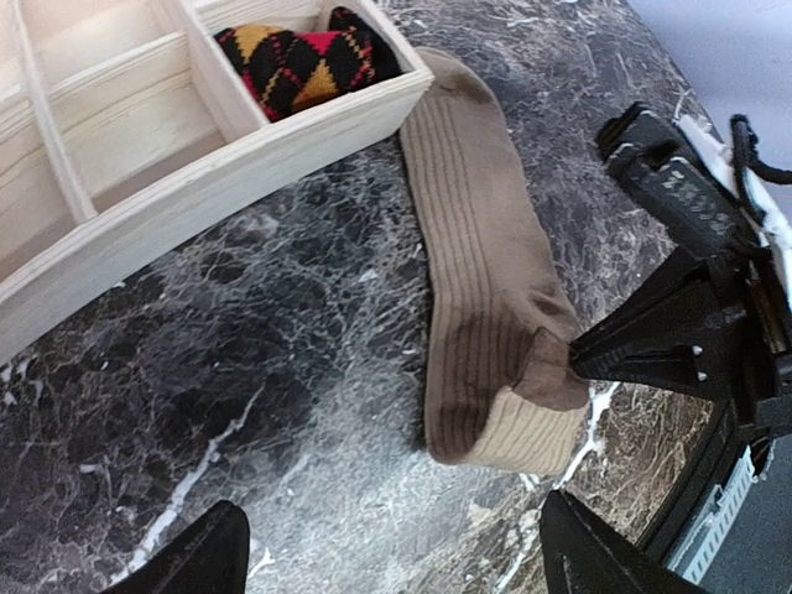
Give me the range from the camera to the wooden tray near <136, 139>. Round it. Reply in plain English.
17 cm.

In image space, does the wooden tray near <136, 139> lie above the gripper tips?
Yes.

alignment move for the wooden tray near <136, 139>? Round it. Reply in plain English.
12 cm to the left and 9 cm up to line up with the wooden tray near <136, 139>.

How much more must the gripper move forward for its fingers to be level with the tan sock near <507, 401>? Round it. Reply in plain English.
Around 7 cm forward.

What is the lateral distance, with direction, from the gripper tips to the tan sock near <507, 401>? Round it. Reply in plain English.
It comes to 5 cm to the right.

